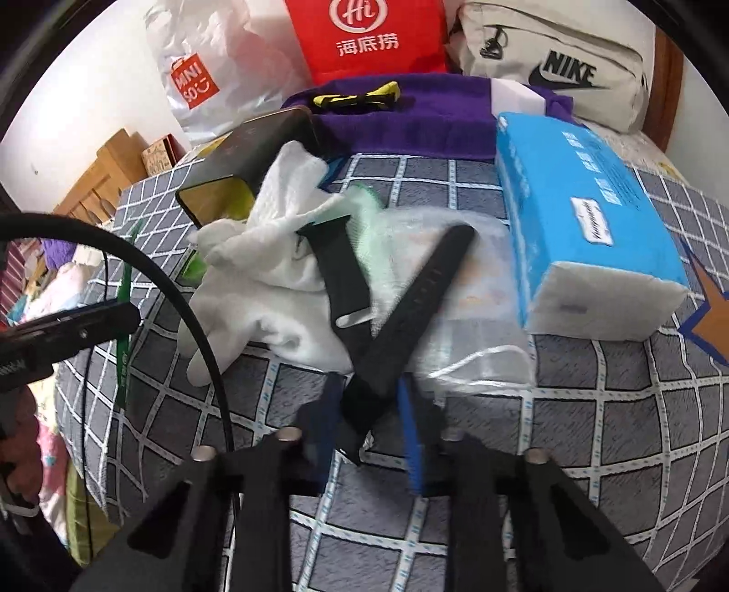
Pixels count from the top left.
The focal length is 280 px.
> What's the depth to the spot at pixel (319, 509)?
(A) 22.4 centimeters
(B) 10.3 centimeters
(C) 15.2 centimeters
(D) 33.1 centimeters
B
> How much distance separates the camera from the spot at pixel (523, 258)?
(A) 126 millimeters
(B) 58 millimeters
A
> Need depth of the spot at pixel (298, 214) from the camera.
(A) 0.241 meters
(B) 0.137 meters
B
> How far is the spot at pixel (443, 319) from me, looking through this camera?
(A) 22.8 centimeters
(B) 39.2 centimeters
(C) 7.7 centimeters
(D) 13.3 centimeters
D
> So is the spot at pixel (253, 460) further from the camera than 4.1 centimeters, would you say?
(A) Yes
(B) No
A
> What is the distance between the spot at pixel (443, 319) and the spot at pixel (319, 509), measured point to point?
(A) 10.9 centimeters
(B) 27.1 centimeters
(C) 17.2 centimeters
A
